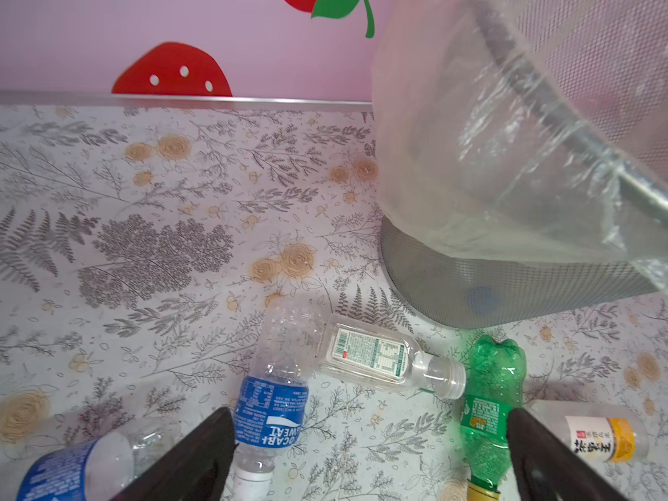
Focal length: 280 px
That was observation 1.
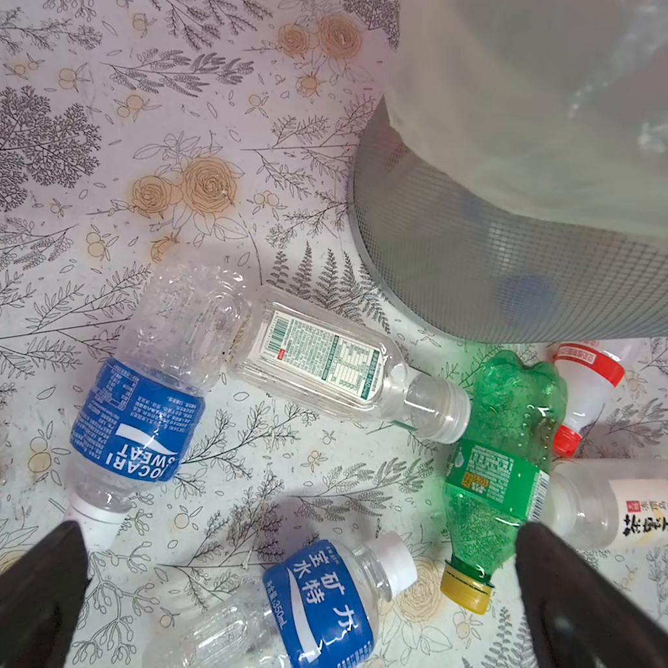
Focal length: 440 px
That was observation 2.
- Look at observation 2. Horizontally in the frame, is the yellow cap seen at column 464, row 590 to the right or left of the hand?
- right
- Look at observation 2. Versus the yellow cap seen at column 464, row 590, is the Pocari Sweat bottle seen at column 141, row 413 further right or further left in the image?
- left
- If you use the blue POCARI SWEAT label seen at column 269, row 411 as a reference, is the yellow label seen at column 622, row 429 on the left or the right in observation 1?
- right
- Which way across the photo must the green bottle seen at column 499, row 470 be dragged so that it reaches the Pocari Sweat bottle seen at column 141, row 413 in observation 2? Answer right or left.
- left
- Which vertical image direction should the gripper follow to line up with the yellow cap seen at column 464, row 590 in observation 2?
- down
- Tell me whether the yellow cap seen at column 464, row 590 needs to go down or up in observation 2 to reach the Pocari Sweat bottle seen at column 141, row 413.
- up
